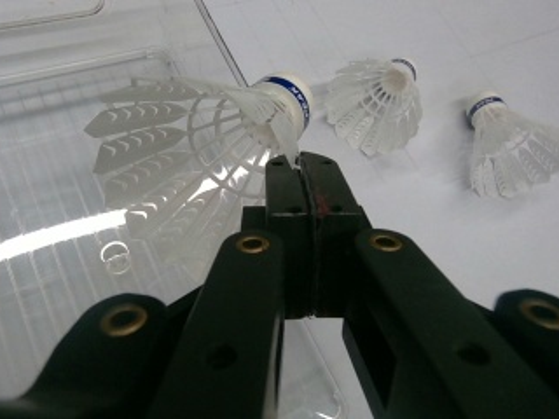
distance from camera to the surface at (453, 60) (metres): 0.322
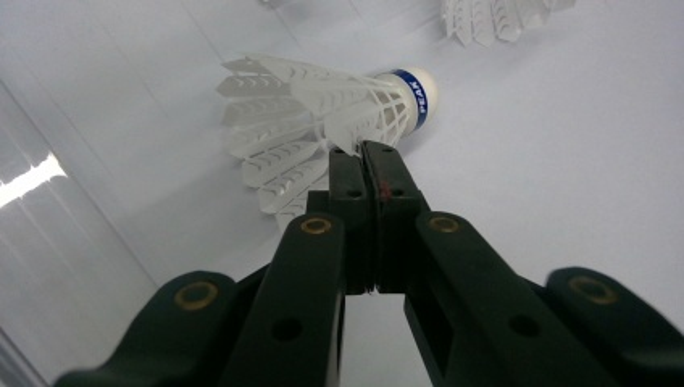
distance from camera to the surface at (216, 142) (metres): 0.138
